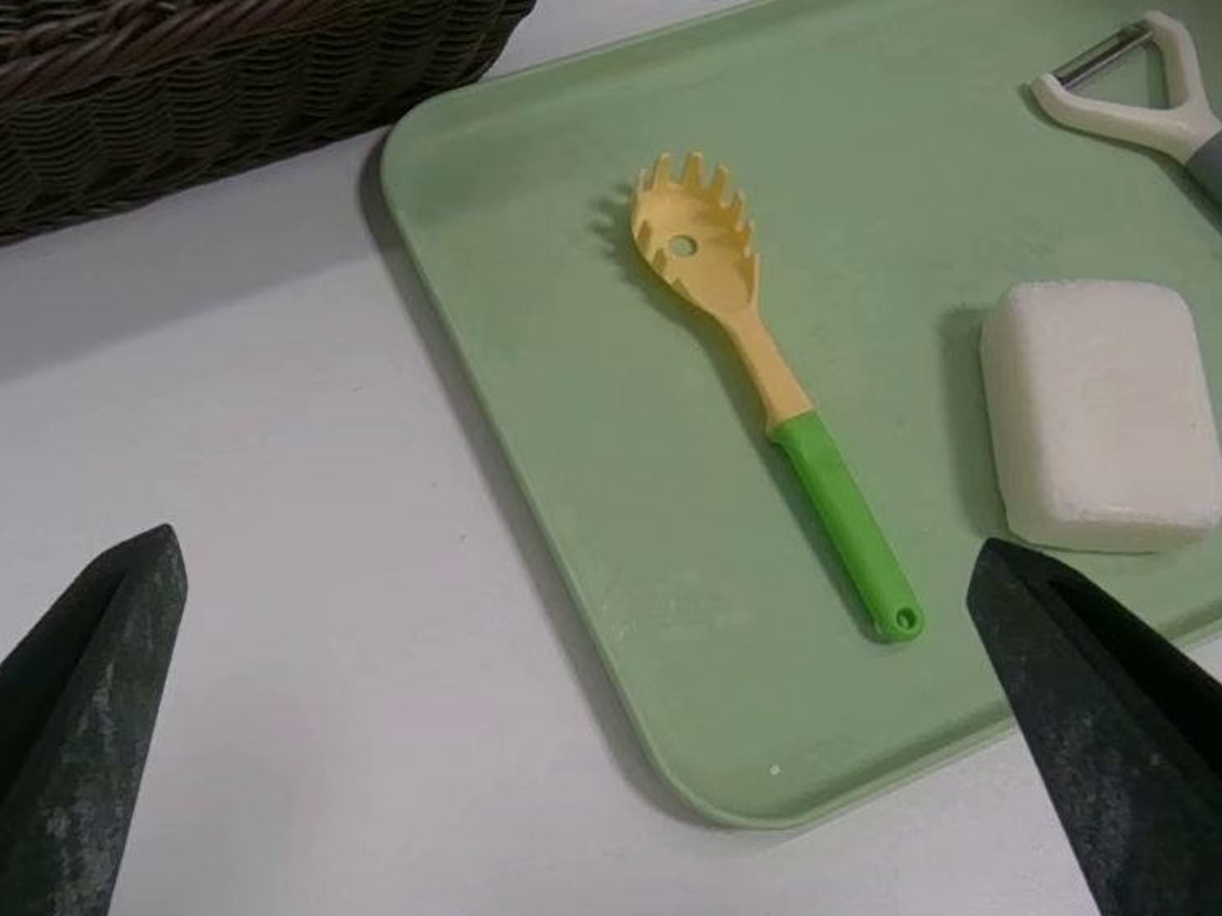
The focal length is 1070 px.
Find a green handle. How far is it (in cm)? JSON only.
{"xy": [803, 438], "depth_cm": 32.4}
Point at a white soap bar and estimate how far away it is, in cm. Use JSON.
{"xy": [1096, 388], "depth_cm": 31.8}
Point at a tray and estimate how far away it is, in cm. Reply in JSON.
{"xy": [928, 199], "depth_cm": 37.1}
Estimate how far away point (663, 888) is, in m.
0.295
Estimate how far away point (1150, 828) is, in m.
0.090
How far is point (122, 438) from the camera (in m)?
0.329
